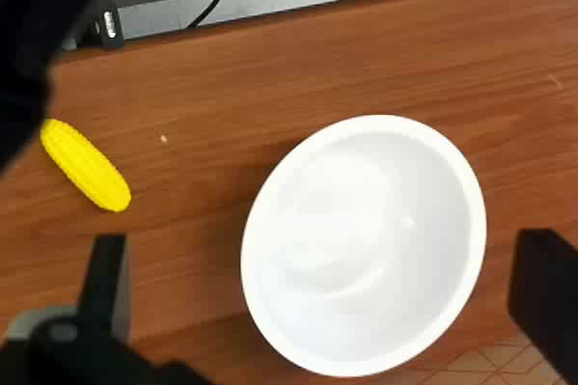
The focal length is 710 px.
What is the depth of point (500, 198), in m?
0.652
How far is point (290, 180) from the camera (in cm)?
53.5
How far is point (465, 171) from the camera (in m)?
0.550
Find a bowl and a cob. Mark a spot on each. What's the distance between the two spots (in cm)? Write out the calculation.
Bowl: at (355, 253), depth ≈ 60.7 cm
Cob: at (86, 165), depth ≈ 53.8 cm
Offset in the image plane ≈ 23.1 cm
Depth offset = 60.7 - 53.8 = 6.9 cm
Distance = √(offset in the image plane² + depth offset²) = √(23.1² + 6.9²) = 24.1 cm
